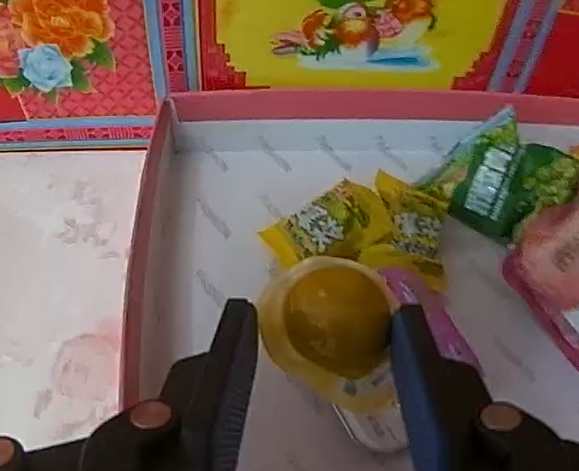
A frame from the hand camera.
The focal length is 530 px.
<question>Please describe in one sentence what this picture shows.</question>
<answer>A gripper with two dark fingers holds a small, translucent cup with yellow contents above a shallow white box with a pink rim, which contains several colourful wrapped items.</answer>
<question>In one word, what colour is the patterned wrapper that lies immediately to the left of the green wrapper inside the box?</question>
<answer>Yellow</answer>
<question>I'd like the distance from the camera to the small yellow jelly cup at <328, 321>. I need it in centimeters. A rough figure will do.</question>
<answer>approximately 12cm</answer>
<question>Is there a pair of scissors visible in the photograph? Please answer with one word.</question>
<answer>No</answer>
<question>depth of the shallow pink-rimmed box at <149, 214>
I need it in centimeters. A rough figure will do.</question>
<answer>approximately 18cm</answer>
